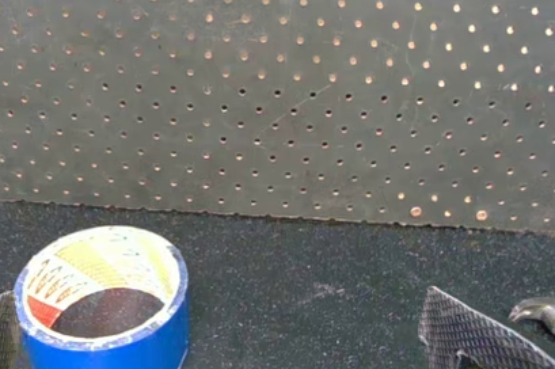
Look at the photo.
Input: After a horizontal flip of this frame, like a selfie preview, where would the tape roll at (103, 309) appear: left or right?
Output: Right
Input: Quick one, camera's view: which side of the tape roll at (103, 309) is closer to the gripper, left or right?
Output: Right
